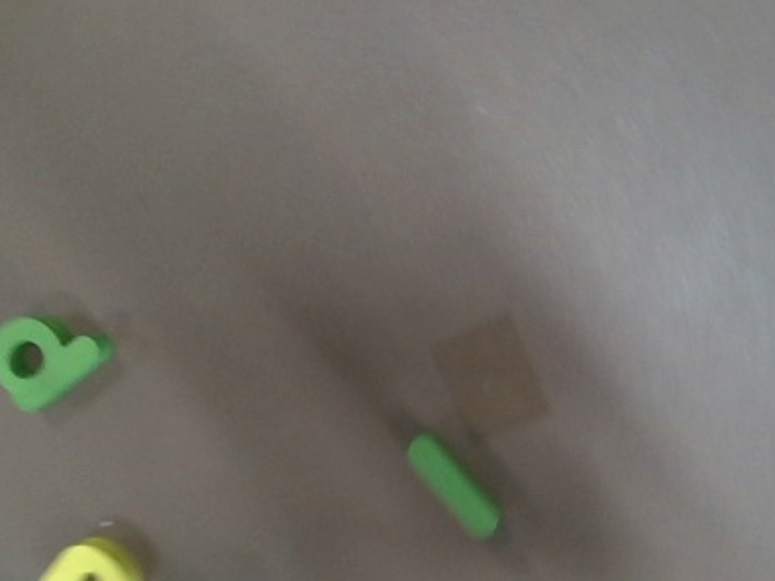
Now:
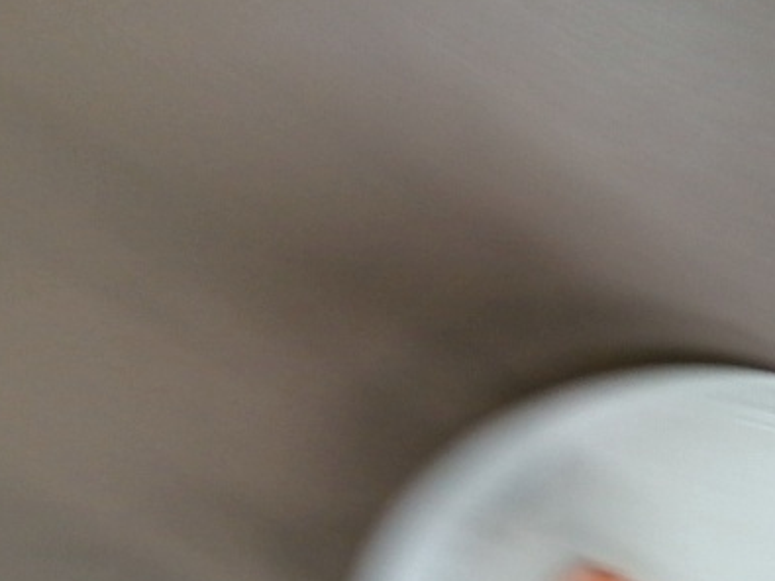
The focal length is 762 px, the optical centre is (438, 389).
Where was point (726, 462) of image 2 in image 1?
out of view
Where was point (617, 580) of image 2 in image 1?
out of view
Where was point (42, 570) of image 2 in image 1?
out of view
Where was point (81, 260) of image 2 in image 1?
out of view
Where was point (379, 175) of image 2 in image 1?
out of view
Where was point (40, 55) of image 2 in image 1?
[534, 554]
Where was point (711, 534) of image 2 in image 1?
out of view
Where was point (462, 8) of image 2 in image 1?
out of view
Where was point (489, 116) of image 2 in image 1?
out of view
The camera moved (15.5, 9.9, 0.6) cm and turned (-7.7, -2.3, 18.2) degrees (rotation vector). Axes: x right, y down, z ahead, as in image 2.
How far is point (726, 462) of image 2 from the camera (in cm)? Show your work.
In image 1: out of view, so can't triangulate
Depth ~ 22.6 cm
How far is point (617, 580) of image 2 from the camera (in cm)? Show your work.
In image 1: out of view, so can't triangulate
Depth ~ 24.1 cm
